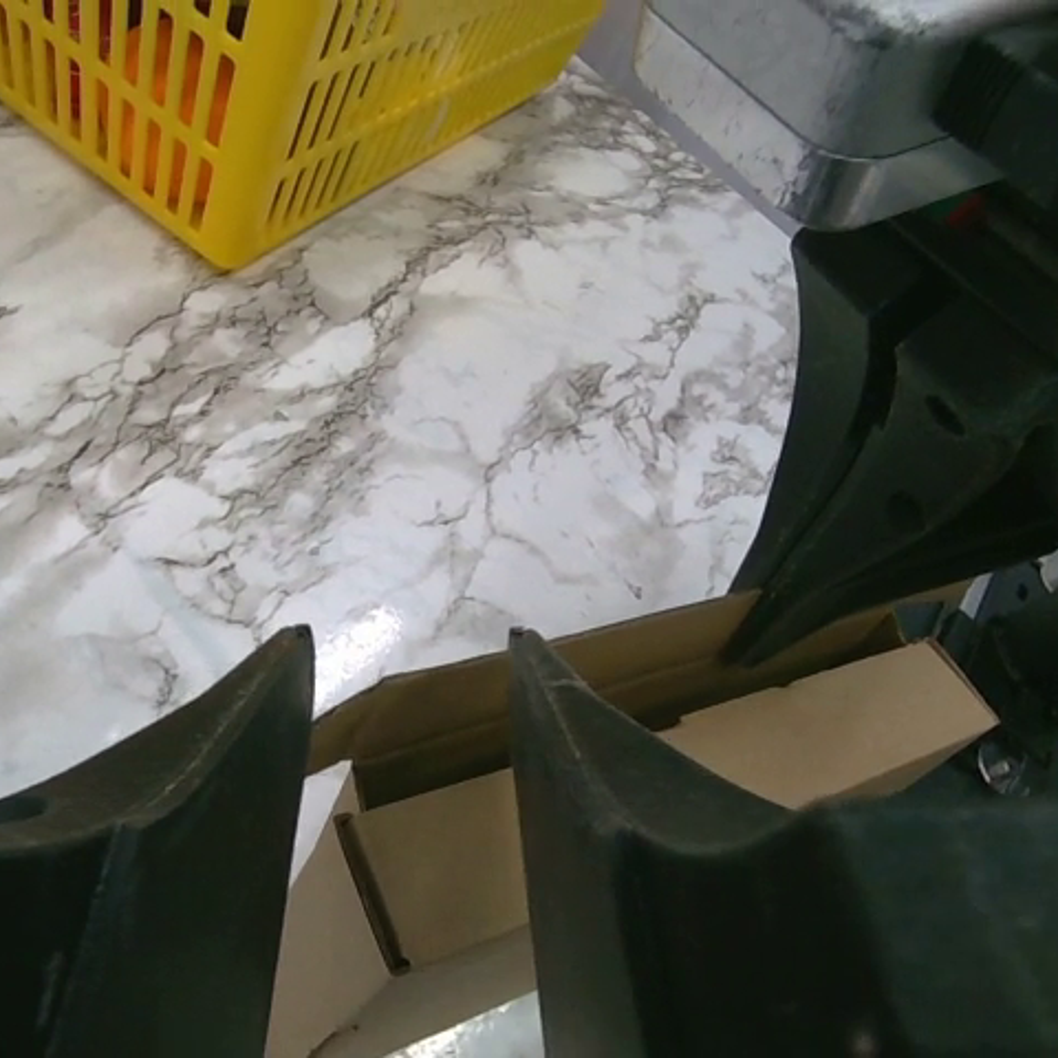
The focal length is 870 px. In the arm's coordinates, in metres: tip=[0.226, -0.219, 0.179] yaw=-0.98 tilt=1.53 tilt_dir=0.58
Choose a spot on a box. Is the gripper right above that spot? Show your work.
Box: at (406, 942)
Going straight down, the gripper lands at: (384, 682)
Offset right in the image ≈ 0.012 m
Offset up in the image ≈ -0.039 m
Image right, in the arm's axes = (cos(yaw), sin(yaw)) = (cos(-0.98), sin(-0.98)) = (0.557, -0.830)
Image up, in the arm's axes = (-sin(yaw), cos(yaw)) = (0.830, 0.557)
Move = offset right × image right + offset up × image up = 0.012 × (0.557, -0.830) + (-0.039) × (0.830, 0.557) = (-0.026, -0.032) m
New position = tip + move = (0.226, -0.219) + (-0.026, -0.032) = (0.200, -0.251) m
Length of the move = √((-0.026)² + (-0.032)²) = 0.041 m
Lined up (within 0.02 m)? 0.041 ≥ 0.02, so no
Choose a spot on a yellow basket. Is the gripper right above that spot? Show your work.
Yellow basket: at (278, 109)
Going straight down, the gripper lands at: (384, 682)
Offset right in the image ≈ -0.043 m
Offset up in the image ≈ 0.260 m
Image right, in the arm's axes = (cos(yaw), sin(yaw)) = (cos(-0.98), sin(-0.98)) = (0.557, -0.830)
Image up, in the arm's axes = (-sin(yaw), cos(yaw)) = (0.830, 0.557)
Move = offset right × image right + offset up × image up = -0.043 × (0.557, -0.830) + 0.260 × (0.830, 0.557) = (0.192, 0.181) m
New position = tip + move = (0.226, -0.219) + (0.192, 0.181) = (0.418, -0.038) m
Length of the move = √(0.192² + 0.181²) = 0.264 m
Lined up (within 0.02 m)? 0.264 ≥ 0.02, so no
